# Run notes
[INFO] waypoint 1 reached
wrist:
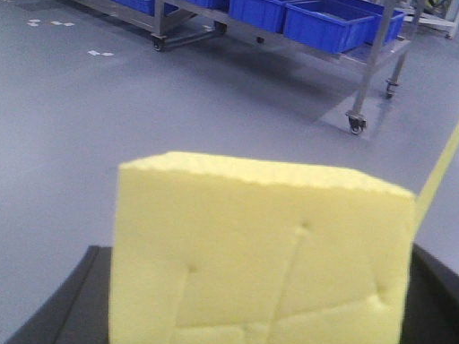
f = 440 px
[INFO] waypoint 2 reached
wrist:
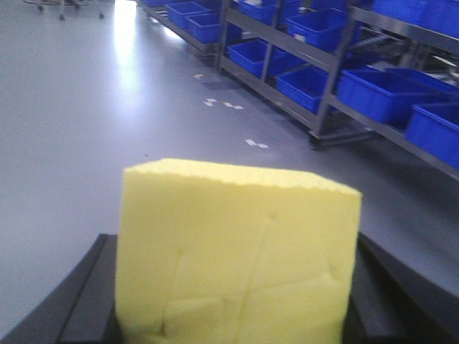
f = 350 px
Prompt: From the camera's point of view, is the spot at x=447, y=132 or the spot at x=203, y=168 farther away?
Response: the spot at x=447, y=132

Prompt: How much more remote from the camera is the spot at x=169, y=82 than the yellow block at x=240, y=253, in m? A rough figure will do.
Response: 2.9 m

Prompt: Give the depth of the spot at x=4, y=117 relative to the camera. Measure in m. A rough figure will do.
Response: 2.1 m

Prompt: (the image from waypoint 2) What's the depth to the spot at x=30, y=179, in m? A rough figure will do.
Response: 1.7 m

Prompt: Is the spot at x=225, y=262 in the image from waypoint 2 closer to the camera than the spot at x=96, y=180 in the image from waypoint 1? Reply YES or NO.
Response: YES

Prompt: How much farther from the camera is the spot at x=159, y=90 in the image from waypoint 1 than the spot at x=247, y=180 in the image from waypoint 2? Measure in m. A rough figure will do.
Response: 2.4 m

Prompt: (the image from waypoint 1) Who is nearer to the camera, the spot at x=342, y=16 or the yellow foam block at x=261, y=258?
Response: the yellow foam block at x=261, y=258

